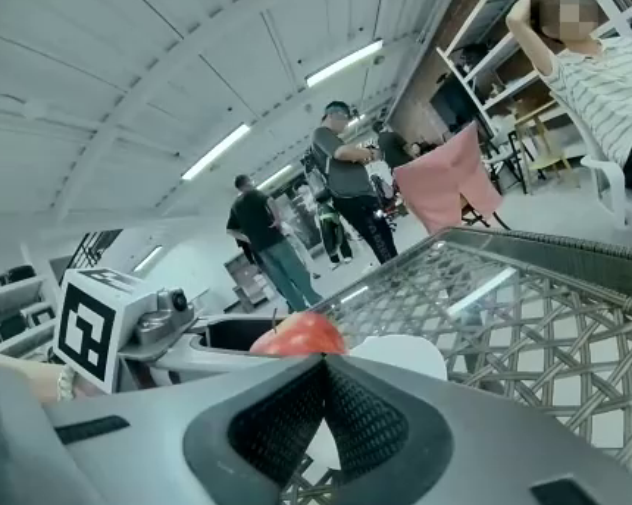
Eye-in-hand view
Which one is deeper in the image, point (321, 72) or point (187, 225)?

It's point (187, 225).

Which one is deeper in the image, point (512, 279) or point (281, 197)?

It's point (281, 197).

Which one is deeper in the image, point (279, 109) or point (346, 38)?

It's point (279, 109).

